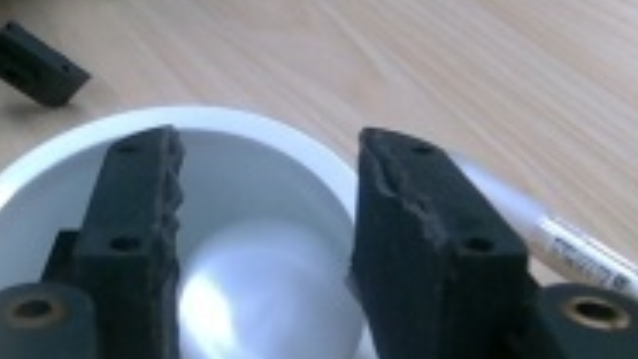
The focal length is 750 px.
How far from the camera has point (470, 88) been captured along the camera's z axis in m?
0.30

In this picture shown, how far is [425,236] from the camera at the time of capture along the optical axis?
8.0 cm

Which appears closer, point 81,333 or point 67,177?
point 81,333

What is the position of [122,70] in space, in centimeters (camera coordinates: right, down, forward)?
(-8.6, -4.7, 31.7)

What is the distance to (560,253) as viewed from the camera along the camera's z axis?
0.797 feet

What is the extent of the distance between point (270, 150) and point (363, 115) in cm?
14.6

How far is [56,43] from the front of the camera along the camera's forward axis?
0.33 m

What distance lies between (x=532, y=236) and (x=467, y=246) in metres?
0.18

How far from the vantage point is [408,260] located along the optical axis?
3.35 inches

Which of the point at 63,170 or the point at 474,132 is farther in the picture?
the point at 474,132

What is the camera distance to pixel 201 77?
1.027 ft

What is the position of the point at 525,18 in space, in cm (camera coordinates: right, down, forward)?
(8.6, -6.9, 33.3)

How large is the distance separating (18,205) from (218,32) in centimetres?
20.2

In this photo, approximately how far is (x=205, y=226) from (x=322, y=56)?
6.36 inches

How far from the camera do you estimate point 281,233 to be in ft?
0.48

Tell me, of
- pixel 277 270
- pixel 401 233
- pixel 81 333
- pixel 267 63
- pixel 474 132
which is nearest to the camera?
pixel 81 333

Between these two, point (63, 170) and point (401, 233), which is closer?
point (401, 233)

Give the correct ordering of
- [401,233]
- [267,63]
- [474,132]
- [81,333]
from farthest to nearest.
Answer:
[267,63], [474,132], [401,233], [81,333]

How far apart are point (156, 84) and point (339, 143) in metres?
0.08

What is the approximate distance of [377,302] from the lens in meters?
0.10

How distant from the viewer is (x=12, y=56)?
274mm

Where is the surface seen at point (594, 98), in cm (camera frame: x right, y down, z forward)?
(10.2, -3.1, 29.9)

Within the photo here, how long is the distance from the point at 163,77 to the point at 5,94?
2.74 inches
